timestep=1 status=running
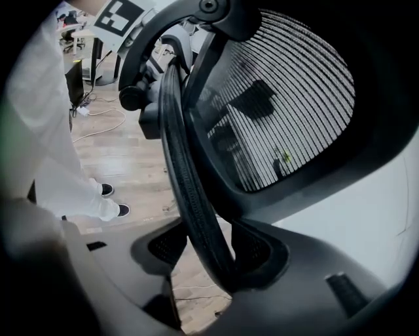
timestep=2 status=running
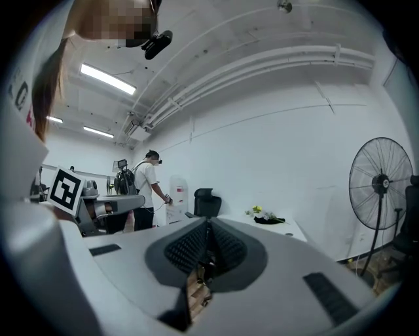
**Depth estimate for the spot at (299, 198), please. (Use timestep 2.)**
36 in from the camera.

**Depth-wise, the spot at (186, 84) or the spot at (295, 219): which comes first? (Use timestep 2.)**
The spot at (295, 219) is closer.

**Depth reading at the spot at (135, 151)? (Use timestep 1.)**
35 in or so.

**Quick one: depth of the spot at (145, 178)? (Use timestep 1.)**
Estimated at 34 in.

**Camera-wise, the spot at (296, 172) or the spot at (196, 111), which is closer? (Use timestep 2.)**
The closer one is the spot at (296, 172).

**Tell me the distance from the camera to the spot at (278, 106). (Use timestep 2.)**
I'd estimate 49 in.

